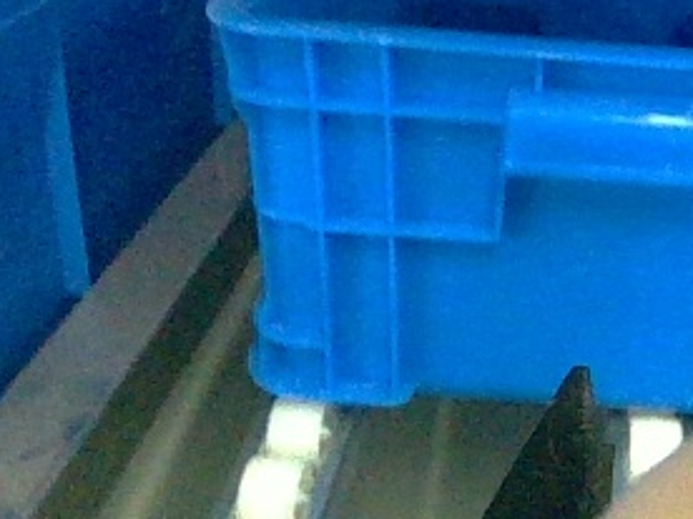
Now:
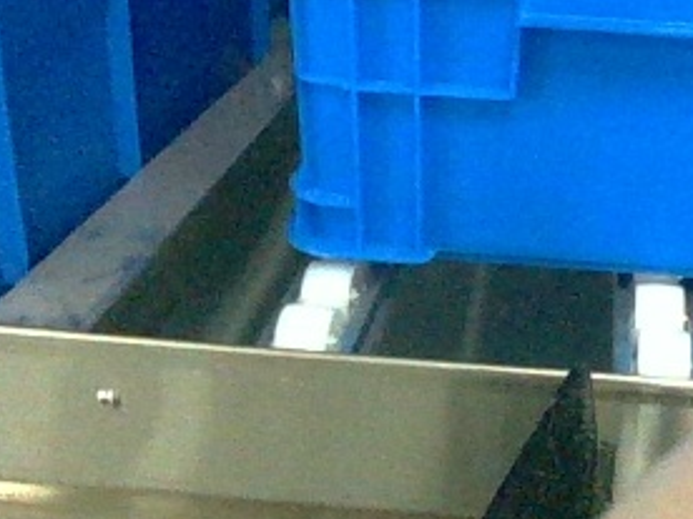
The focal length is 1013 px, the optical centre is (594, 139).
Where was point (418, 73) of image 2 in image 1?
[392, 214]
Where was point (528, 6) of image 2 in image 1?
[514, 153]
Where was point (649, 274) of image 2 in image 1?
[644, 409]
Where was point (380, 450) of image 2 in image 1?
out of view
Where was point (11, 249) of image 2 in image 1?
out of view
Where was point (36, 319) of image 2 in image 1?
out of view
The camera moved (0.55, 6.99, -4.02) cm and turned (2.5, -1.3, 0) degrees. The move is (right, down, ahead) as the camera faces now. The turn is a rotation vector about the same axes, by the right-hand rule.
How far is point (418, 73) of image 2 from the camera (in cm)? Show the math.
Same point in image 1: (392, 214)
Lens distortion: small
Without the rotation = (392, 214) rotated by (-2.5, 1.3, 0) degrees = (415, 258)
Disparity in y = 258 − 73 = 185 px
Pixels from centre = 258 − 139 = 119 px
Depth = (focal length × move down − pixels from centre × move ahead) ÷ disparity = (1013 × 6.99 − 119 × (-4.02)) ÷ 185 = (7080.87 − (-478.38)) ÷ 185 = 7559.25 ÷ 185 = 40.9 cm
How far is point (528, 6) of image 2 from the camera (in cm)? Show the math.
Same point in image 1: (514, 153)
Lens distortion: small
Without the rotation = (514, 153) rotated by (-2.5, 1.3, 0) degrees = (537, 197)
Disparity in y = 197 − 6 = 191 px
Pixels from centre = 197 − 139 = 58 px
Depth = (focal length × move down − pixels from centre × move ahead) ÷ disparity = (1013 × 6.99 − 58 × (-4.02)) ÷ 191 = (7080.87 − (-233.16)) ÷ 191 = 7314.03 ÷ 191 = 38.3 cm
